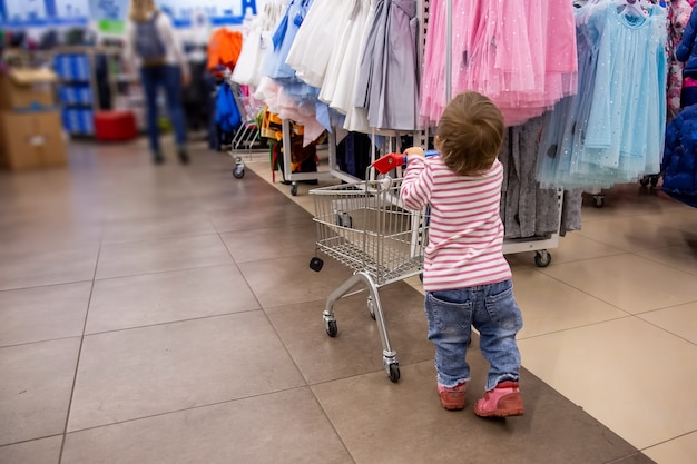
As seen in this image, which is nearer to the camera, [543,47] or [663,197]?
[543,47]

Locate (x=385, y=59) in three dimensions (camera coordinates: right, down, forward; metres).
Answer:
(0.19, -0.89, 2.90)

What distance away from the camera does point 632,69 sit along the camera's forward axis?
2.62 m

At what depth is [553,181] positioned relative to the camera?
2781 millimetres

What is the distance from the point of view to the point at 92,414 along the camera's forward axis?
1855 millimetres

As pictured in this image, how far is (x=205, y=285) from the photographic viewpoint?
2.98 metres

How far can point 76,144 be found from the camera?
0.45 meters

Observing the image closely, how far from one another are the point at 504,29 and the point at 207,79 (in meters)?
2.16

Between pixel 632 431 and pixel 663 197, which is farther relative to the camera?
pixel 663 197

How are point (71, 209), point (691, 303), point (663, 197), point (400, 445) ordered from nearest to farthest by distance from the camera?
point (71, 209), point (400, 445), point (691, 303), point (663, 197)

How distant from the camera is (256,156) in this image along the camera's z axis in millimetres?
2770

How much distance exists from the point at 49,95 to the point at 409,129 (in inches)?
101

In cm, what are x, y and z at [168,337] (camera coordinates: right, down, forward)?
(-77, 45, 240)

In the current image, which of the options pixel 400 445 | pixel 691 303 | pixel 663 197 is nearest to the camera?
pixel 400 445

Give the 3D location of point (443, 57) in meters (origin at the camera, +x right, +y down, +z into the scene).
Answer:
(0.45, -0.82, 2.63)

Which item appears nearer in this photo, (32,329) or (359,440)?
(359,440)

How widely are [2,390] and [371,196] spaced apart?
1.51 m

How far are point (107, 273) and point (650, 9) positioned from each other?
3.10 metres

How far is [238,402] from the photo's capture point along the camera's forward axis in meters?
1.92

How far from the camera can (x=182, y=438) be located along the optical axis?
1731 millimetres

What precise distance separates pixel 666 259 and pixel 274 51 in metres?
2.74

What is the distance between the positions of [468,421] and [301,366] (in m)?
0.67

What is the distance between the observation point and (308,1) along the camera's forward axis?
382 centimetres
